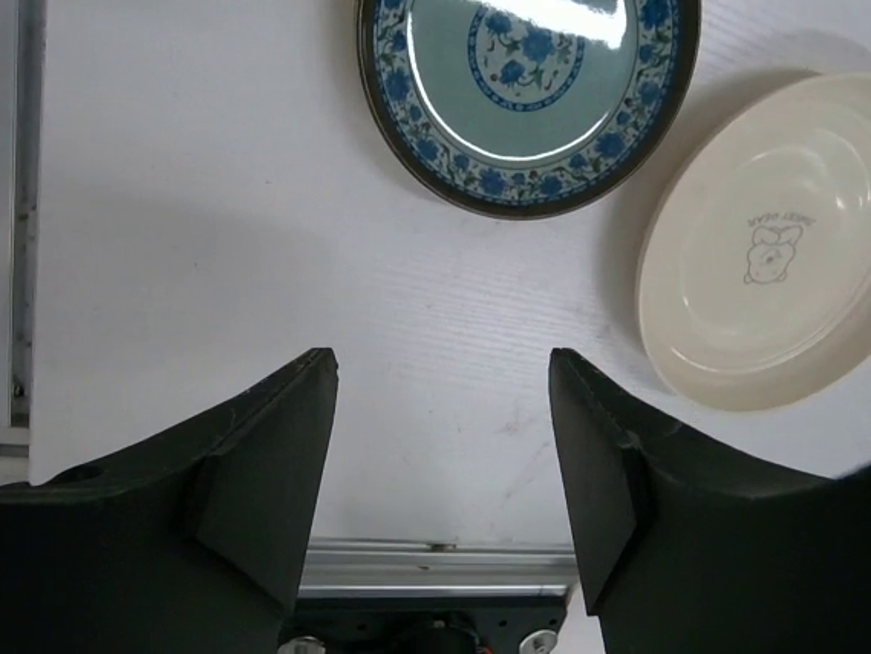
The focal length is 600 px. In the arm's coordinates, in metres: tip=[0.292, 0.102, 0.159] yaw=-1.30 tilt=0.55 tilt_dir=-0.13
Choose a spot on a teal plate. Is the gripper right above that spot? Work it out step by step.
Teal plate: at (527, 45)
Going straight down, the gripper lands at: (376, 216)
Error right in the image ~ 0.068 m
Error up in the image ~ 0.074 m
Image right, in the arm's axes = (cos(yaw), sin(yaw)) = (cos(-1.30), sin(-1.30)) = (0.267, -0.964)
Image up, in the arm's axes = (-sin(yaw), cos(yaw)) = (0.964, 0.267)
Move = error right * image right + error up * image up = 0.068 * (0.267, -0.964) + 0.074 * (0.964, 0.267) = (0.089, -0.046) m
Target = tip + move = (0.292, 0.102) + (0.089, -0.046) = (0.381, 0.056) m
Length of the move = sqrt(0.089**2 + (-0.046)**2) = 0.100 m
Lined up (within 0.02 m)? 0.100 >= 0.02, so no
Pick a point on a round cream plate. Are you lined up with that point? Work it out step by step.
Round cream plate: at (796, 239)
Going straight down, the gripper lands at: (376, 216)
Error right in the image ~ 0.240 m
Error up in the image ~ -0.029 m
Image right, in the arm's axes = (cos(yaw), sin(yaw)) = (cos(-1.30), sin(-1.30)) = (0.267, -0.964)
Image up, in the arm's axes = (-sin(yaw), cos(yaw)) = (0.964, 0.267)
Move = error right * image right + error up * image up = 0.240 * (0.267, -0.964) + (-0.029) * (0.964, 0.267) = (0.036, -0.239) m
Target = tip + move = (0.292, 0.102) + (0.036, -0.239) = (0.328, -0.137) m
Length of the move = sqrt(0.036**2 + (-0.239)**2) = 0.242 m
Lined up (within 0.02 m)? 0.242 >= 0.02, so no
